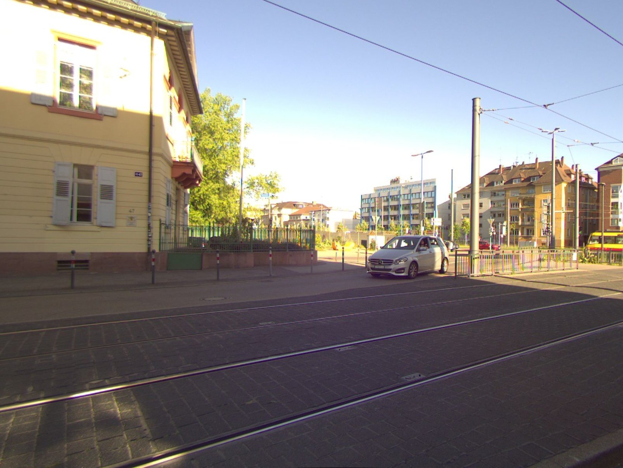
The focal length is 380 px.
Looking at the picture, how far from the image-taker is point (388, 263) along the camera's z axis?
45.7 ft

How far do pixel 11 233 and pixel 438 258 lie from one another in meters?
15.0

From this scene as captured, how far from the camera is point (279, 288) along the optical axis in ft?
34.3

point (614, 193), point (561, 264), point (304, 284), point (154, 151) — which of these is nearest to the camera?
point (304, 284)

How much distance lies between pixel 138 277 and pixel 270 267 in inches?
202

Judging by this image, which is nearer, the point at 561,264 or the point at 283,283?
the point at 283,283

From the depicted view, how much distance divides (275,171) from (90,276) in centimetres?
5008

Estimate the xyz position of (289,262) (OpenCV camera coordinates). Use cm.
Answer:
(-99, 128, 1797)

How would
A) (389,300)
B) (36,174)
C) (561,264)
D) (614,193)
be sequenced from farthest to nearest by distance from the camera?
(614,193), (561,264), (36,174), (389,300)

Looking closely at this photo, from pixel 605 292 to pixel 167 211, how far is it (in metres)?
15.9

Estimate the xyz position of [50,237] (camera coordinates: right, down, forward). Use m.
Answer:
(-8.71, 0.11, 13.51)

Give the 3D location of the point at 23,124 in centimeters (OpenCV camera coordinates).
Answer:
(-927, -339, 1309)

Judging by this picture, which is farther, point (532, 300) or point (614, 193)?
point (614, 193)

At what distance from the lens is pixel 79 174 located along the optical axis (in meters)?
17.3

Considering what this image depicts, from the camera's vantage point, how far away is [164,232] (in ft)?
53.0

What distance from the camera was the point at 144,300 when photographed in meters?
8.60

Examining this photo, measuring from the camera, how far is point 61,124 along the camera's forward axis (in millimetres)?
13617

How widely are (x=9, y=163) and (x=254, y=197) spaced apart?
48.7 metres

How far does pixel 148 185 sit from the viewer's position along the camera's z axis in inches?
580

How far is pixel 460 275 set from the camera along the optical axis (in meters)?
12.8

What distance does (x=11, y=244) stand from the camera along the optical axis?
13.0 metres

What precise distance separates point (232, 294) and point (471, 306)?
538 centimetres

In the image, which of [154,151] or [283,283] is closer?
[283,283]
